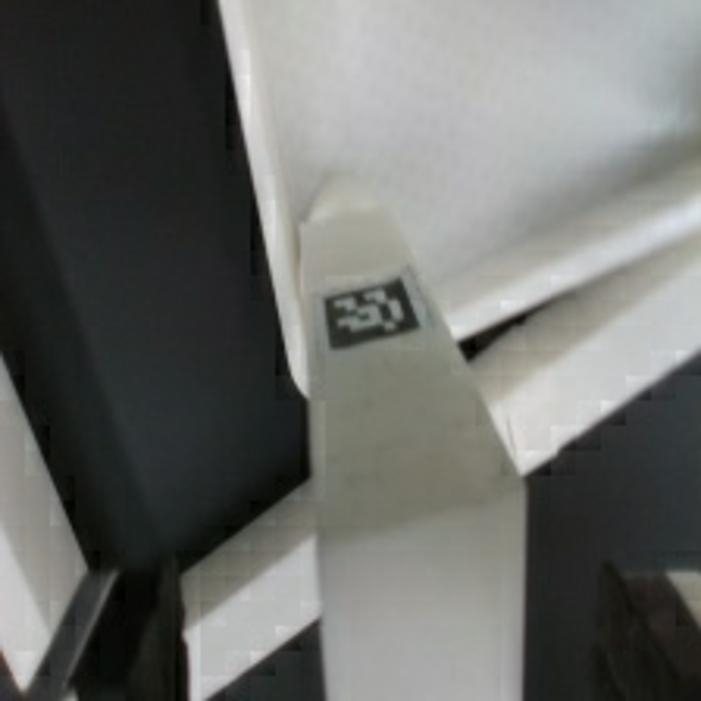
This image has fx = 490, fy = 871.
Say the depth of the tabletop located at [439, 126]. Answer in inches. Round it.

8 in

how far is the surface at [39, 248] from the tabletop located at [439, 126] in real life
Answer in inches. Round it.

6 in

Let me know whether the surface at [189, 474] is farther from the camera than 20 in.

no

